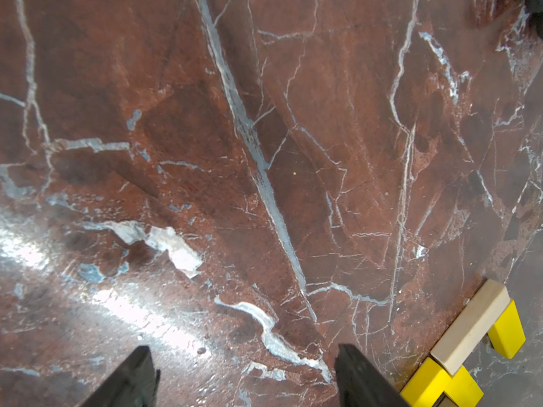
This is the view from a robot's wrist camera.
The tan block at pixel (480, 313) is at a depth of 0.241 meters.
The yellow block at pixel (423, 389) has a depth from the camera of 0.238 meters.
